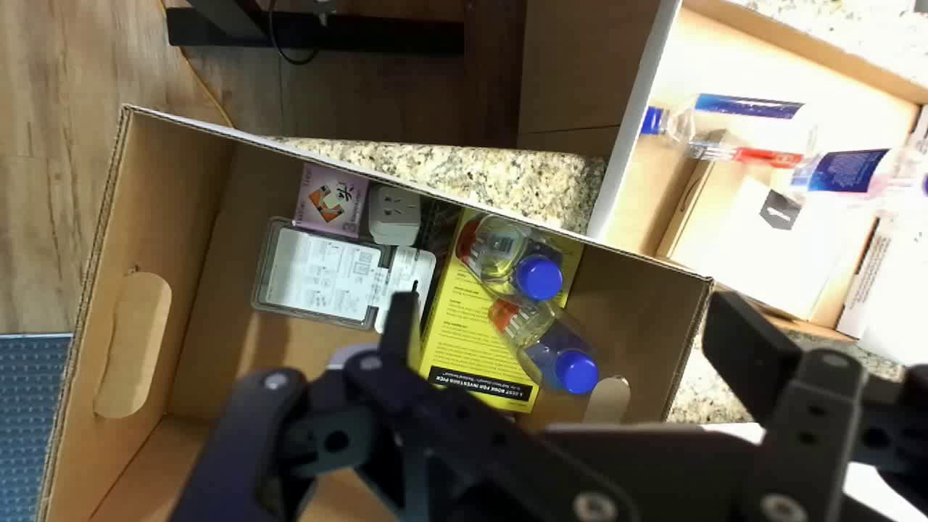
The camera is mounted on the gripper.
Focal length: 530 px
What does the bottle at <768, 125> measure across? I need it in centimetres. Looks like 6.8 cm.
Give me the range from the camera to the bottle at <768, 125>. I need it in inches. 23.9 in from the camera.
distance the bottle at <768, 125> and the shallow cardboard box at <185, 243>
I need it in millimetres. Around 617 mm, point to point.
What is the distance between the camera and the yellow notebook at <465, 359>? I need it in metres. Its depth is about 0.579 m.
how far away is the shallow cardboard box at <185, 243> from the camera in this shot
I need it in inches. 17.3 in, roughly.
